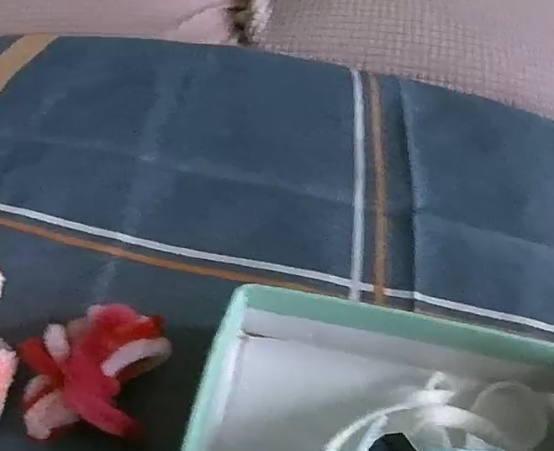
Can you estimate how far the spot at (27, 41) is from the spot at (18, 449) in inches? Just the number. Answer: 10.1
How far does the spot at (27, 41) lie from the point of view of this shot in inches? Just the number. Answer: 11.5
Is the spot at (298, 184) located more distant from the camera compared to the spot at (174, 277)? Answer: yes
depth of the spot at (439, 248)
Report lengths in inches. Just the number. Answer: 8.2
